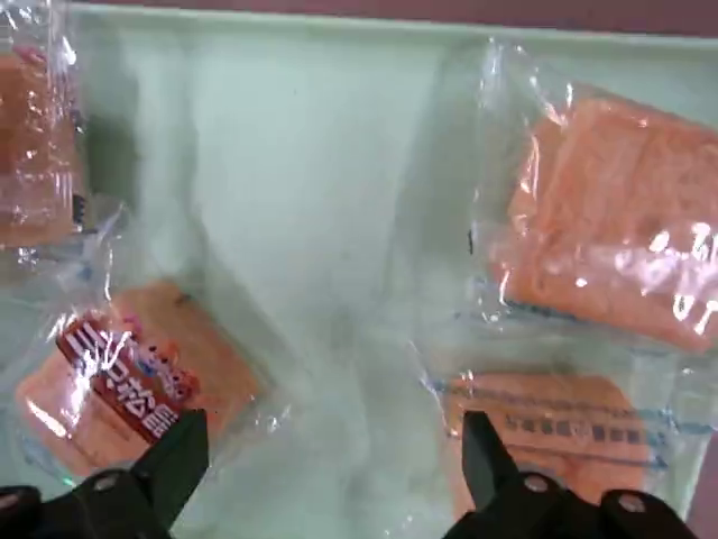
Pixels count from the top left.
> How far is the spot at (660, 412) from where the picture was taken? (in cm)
About 19.5 cm.
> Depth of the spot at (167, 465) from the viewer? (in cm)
About 11.2 cm.
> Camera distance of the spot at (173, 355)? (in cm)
About 17.7 cm.
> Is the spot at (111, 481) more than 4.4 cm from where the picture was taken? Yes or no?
Yes.
